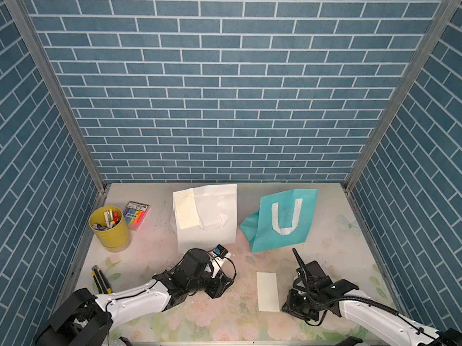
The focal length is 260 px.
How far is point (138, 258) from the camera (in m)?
0.986
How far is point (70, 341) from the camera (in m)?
0.438
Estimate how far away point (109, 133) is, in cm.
105.1
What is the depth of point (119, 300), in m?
0.502
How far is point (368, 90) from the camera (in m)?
0.927
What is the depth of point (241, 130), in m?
1.044
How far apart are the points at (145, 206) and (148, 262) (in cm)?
26.7
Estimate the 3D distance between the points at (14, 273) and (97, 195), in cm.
58.4
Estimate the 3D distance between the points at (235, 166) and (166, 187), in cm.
35.1
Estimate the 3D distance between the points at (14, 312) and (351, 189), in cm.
139.5
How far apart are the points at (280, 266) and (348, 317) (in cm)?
39.2
